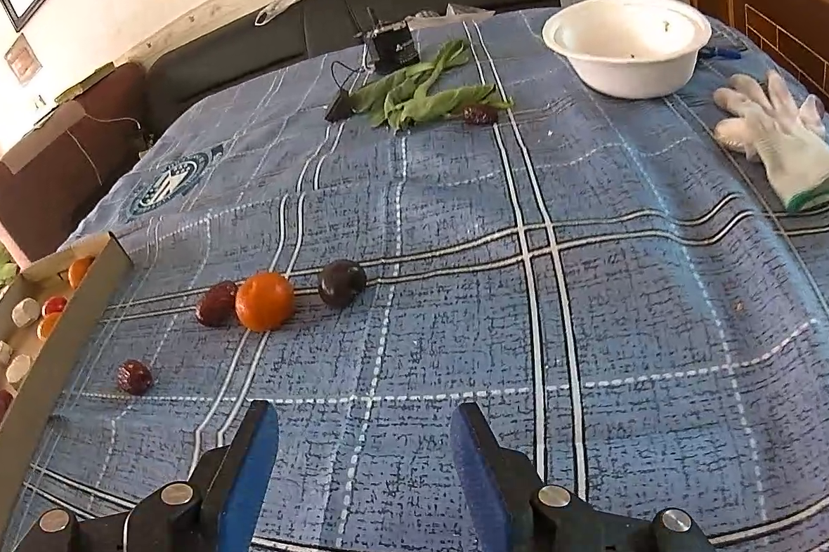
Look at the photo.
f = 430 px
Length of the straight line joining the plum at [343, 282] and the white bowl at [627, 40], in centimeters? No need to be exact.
35 centimeters.
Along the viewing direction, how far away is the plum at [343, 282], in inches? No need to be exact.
9 inches.
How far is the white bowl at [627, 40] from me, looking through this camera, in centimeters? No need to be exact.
28 centimeters.
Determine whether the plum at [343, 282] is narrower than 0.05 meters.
Yes.
